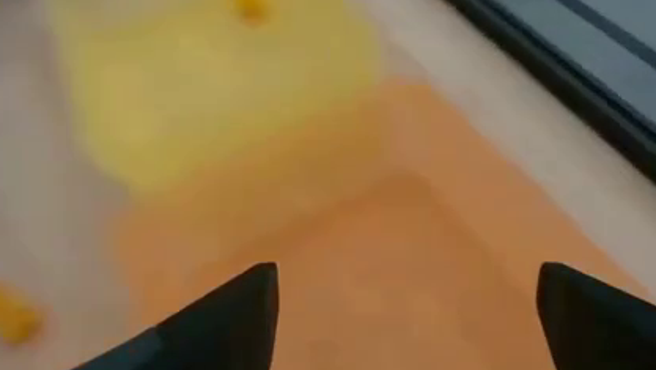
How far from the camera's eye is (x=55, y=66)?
450mm

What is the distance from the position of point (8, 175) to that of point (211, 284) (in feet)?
0.614

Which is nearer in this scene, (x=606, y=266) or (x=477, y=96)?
(x=606, y=266)

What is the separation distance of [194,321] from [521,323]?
22.6cm

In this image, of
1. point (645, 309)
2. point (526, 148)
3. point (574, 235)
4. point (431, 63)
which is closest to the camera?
point (645, 309)

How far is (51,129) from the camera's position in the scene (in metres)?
0.400

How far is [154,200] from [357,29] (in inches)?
8.66

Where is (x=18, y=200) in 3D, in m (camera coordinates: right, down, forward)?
(-0.210, 0.011, 0.357)

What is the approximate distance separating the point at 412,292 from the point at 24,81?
37.2cm

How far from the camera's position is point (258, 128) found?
1.226ft

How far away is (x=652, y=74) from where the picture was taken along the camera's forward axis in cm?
153.3

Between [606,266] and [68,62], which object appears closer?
[606,266]

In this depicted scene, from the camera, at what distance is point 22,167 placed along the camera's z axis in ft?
1.238

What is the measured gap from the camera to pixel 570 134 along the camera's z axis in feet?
1.100

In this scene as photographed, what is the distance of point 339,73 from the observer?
1.321 ft

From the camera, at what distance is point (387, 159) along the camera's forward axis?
0.341m

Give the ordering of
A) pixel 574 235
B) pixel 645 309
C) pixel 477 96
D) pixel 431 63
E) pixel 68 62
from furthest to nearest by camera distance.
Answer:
pixel 68 62
pixel 431 63
pixel 477 96
pixel 574 235
pixel 645 309

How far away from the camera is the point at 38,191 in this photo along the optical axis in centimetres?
36.1

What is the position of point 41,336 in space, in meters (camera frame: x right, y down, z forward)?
(-0.160, 0.085, 0.291)

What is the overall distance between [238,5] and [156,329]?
435 millimetres

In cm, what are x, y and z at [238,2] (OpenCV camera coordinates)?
(-7.9, -16.2, 46.1)

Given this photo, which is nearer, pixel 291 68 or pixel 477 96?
pixel 477 96

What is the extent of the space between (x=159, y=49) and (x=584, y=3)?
179.0cm
